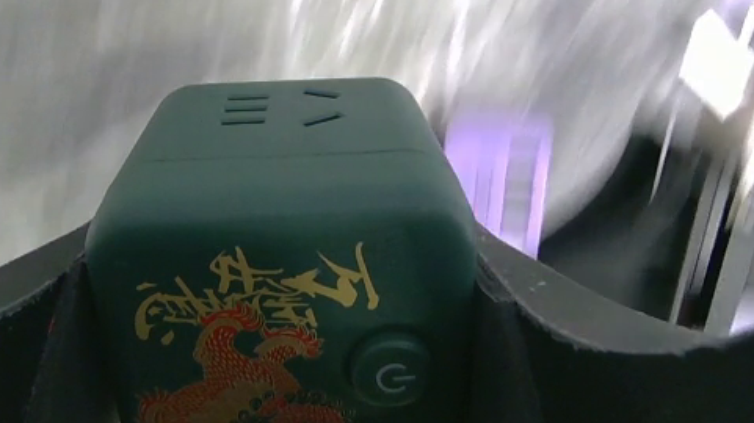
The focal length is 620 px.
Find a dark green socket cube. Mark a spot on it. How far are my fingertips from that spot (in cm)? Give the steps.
Where the fingertips would meet: at (300, 199), depth ≈ 14.9 cm
Dark green socket cube: at (282, 342), depth ≈ 8.8 cm
Ahead = object depth − fingertip depth = 8.8 − 14.9 = -6.1 cm
Right of the fingertips ≈ 0.0 cm
Down from the fingertips ≈ 1.3 cm
Total distance = √(ahead² + right² + down²) = √((-6.1)² + 0.0² + 1.3²) = 6.2 cm
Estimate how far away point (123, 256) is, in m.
0.085
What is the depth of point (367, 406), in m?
0.093
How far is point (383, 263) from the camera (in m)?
0.086
